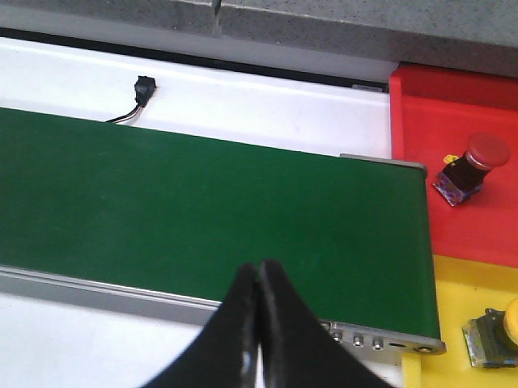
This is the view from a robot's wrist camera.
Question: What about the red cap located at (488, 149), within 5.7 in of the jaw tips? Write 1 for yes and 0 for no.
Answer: 0

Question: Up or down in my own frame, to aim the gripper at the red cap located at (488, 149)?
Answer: In the end effector's frame, pointing straight at the red cap located at (488, 149) requires the gripper to move down.

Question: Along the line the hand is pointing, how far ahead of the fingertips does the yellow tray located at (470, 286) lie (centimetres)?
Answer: It's 20.9 cm.

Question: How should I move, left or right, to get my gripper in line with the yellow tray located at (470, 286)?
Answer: The yellow tray located at (470, 286)? right.

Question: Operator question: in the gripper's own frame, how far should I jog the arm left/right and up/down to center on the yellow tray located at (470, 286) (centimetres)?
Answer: You'd move 19.4 cm to the right and 14.5 cm down.

